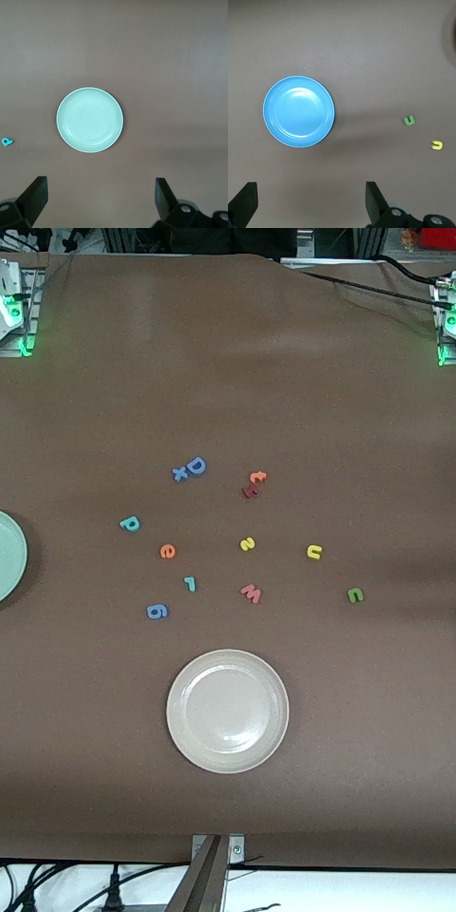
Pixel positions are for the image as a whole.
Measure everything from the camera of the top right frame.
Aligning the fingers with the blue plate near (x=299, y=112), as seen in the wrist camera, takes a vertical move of 1.6 inches up.
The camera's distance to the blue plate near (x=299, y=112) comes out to 20.6 inches.
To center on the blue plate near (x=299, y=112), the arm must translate left.
